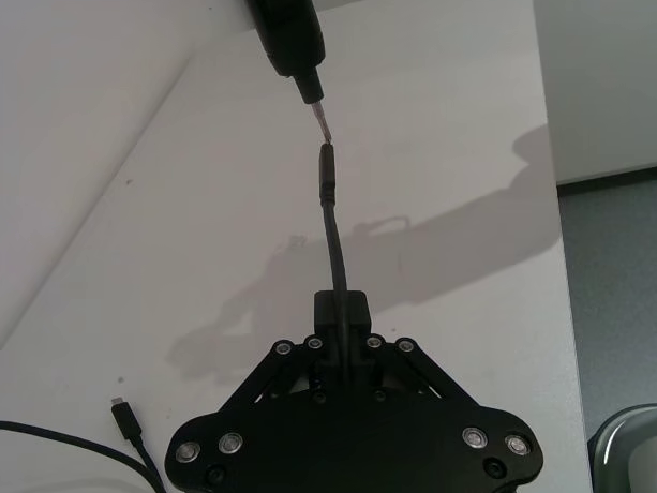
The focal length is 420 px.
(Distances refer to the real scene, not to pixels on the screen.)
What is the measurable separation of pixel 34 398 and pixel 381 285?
311mm

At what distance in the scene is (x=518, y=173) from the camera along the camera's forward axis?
34.4 centimetres

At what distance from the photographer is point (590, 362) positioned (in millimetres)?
880

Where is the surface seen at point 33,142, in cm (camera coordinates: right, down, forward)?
(-32.4, -11.5, 45.7)

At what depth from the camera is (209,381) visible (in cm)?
31.7

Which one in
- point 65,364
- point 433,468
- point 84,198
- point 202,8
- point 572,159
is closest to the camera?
point 433,468

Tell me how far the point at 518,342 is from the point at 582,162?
1009 mm

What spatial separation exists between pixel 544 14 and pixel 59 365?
986mm

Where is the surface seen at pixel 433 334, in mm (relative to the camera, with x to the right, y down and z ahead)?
(70, 59, 281)

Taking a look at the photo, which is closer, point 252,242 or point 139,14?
point 252,242

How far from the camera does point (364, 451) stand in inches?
4.34

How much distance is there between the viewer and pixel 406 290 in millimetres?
308

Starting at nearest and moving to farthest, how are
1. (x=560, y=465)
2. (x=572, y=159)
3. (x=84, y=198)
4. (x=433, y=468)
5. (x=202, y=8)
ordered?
(x=433, y=468) < (x=560, y=465) < (x=84, y=198) < (x=202, y=8) < (x=572, y=159)

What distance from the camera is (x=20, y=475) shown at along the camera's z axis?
0.316 metres

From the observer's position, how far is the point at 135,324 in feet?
1.238

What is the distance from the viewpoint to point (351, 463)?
10.8 centimetres

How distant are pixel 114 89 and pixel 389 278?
0.476 meters

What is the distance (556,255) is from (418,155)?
159mm

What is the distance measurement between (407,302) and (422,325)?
0.021 meters

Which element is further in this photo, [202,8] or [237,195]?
[202,8]

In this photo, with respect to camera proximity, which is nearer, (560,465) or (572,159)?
(560,465)

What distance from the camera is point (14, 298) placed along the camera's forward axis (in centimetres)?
43.5

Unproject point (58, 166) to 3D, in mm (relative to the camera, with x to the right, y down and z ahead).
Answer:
(-317, -94, 489)
